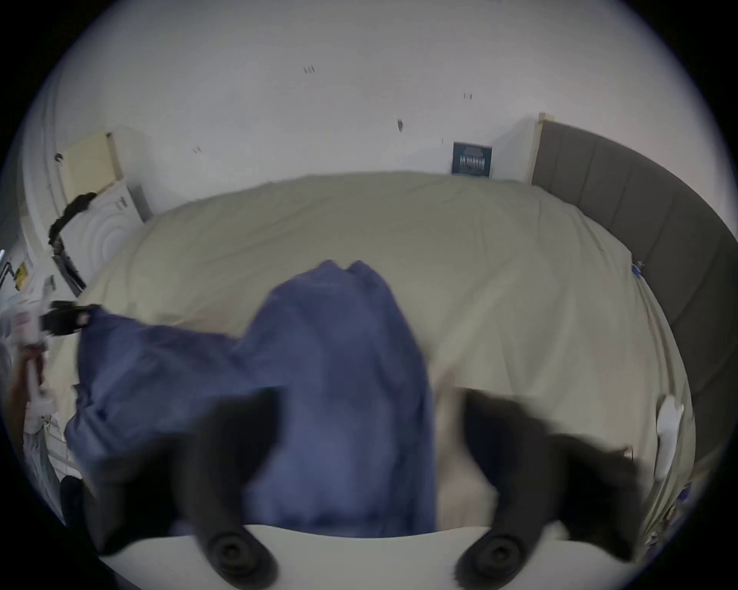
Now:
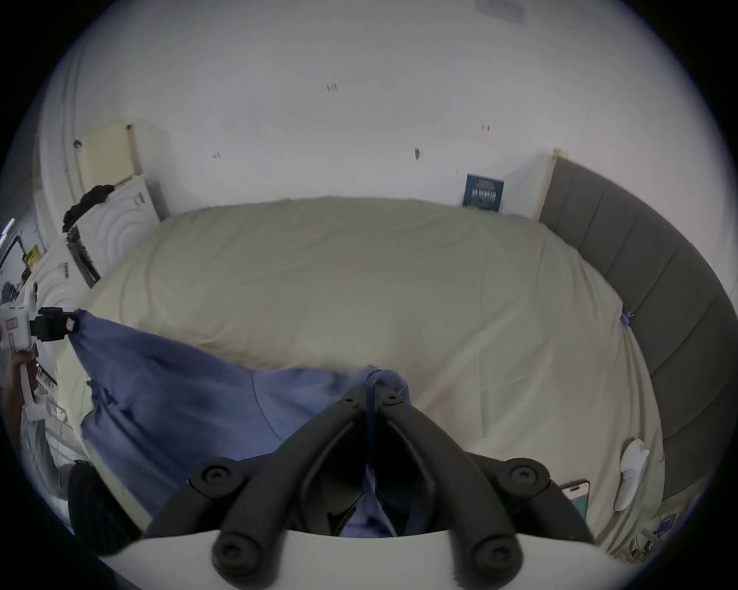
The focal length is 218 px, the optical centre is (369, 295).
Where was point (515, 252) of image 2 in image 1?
[513, 209]
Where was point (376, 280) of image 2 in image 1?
[365, 240]
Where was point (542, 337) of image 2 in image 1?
[557, 287]
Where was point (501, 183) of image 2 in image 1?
[489, 149]
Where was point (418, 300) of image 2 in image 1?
[414, 255]
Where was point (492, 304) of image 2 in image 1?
[498, 256]
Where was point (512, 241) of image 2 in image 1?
[507, 200]
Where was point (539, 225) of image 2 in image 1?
[533, 187]
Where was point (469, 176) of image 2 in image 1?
[456, 144]
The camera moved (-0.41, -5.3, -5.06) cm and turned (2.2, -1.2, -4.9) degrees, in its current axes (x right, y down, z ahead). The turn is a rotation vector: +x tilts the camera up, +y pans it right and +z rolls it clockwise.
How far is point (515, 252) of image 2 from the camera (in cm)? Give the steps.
Same point in image 1: (513, 209)
Lens distortion: too large to triangulate
Estimated depth ≈ 50.6 cm
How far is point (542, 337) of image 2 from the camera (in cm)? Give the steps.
Same point in image 1: (557, 287)
Lens distortion: too large to triangulate
Estimated depth ≈ 30.9 cm
